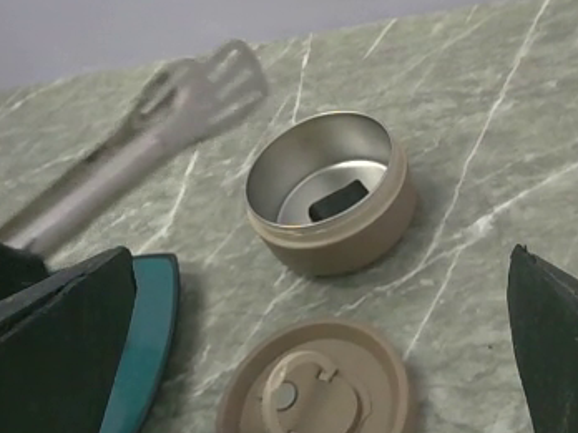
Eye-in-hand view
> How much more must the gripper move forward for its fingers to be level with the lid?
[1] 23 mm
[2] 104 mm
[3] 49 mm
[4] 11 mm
[3] 49 mm
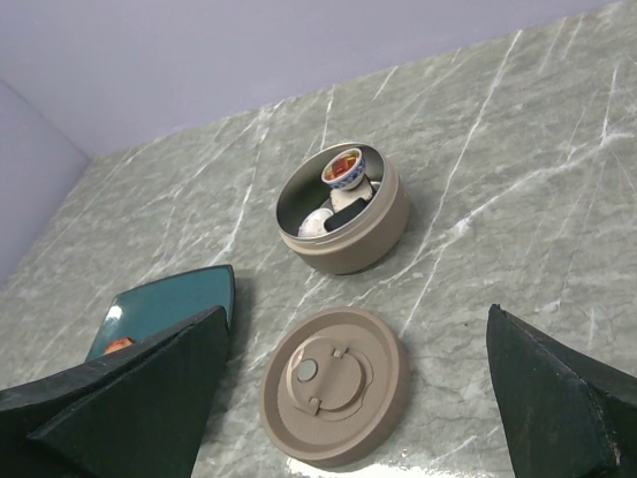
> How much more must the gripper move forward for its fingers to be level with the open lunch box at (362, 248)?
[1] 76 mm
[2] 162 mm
[2] 162 mm
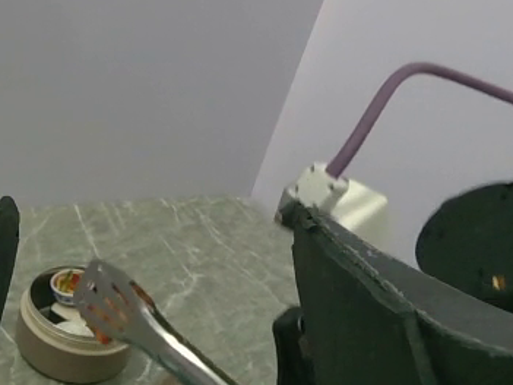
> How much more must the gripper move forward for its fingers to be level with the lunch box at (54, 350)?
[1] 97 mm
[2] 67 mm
[1] 97 mm
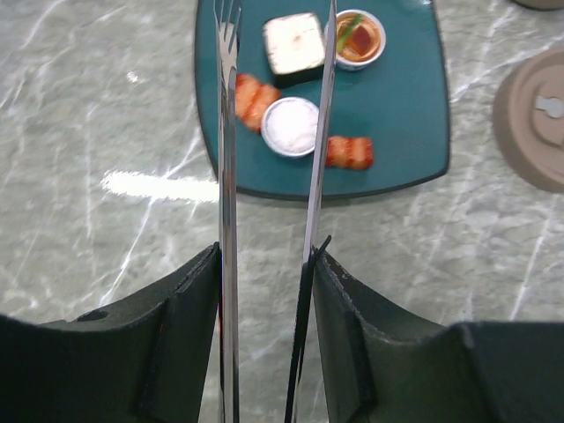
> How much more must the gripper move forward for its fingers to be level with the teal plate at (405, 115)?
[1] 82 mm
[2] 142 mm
[2] 142 mm
